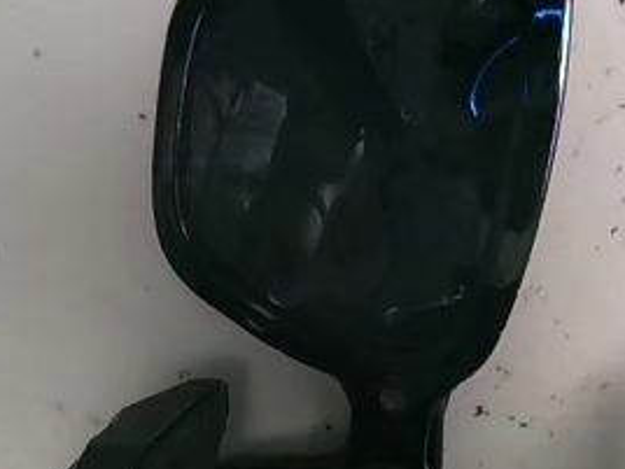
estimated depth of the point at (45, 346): 13.5 cm
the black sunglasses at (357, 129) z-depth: 12.7 cm
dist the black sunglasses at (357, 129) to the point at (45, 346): 5.5 cm
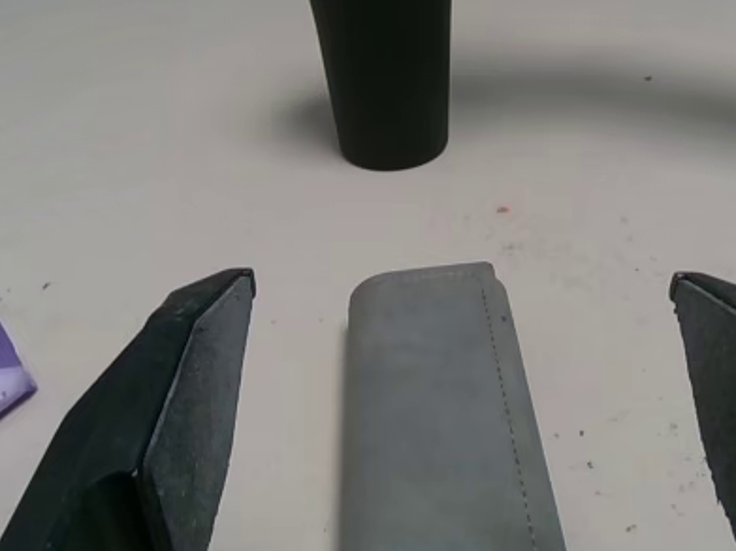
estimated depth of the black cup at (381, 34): 32.7 cm
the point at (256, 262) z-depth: 33.1 cm
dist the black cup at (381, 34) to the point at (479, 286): 13.7 cm
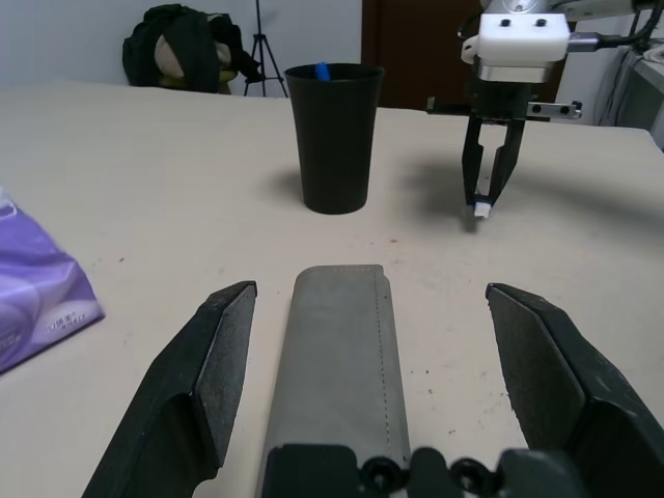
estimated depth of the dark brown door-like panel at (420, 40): 190.9 cm
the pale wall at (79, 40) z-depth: 139.8 cm
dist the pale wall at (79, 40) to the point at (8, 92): 72.3 cm
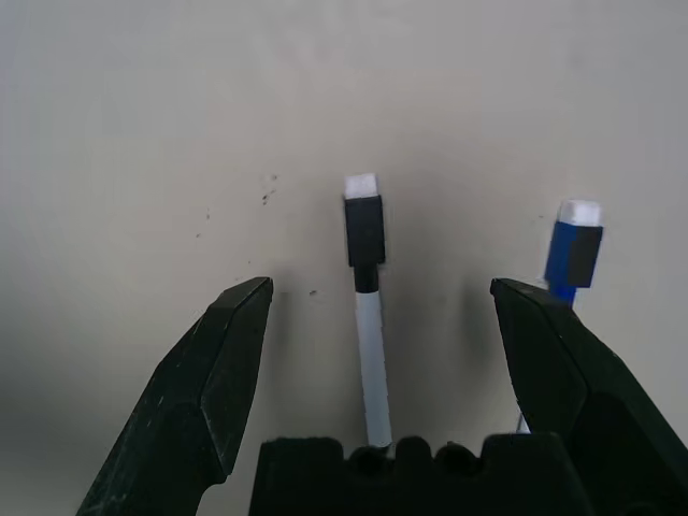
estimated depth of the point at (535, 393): 9.3 cm
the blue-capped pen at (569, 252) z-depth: 15.7 cm
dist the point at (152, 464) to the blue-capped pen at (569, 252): 15.1 cm
